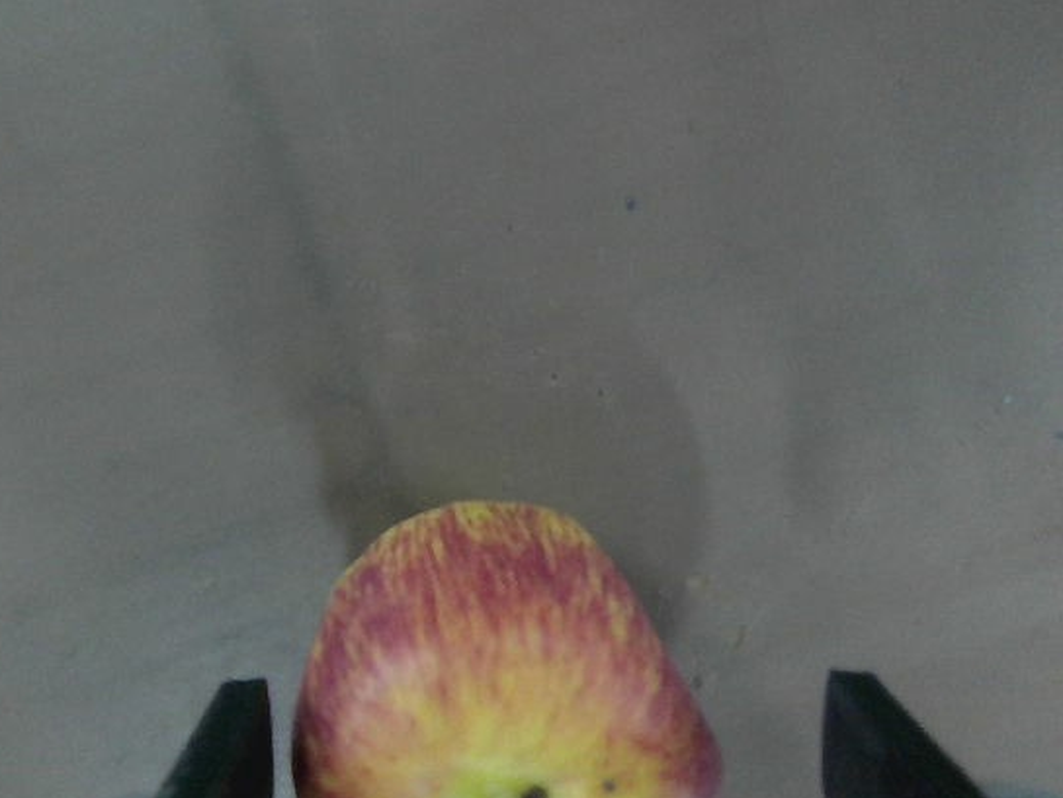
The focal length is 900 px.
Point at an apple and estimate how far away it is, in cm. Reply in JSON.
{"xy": [495, 695], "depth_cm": 11.7}
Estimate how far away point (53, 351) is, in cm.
17.1
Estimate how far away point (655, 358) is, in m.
0.175
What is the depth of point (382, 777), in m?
0.117
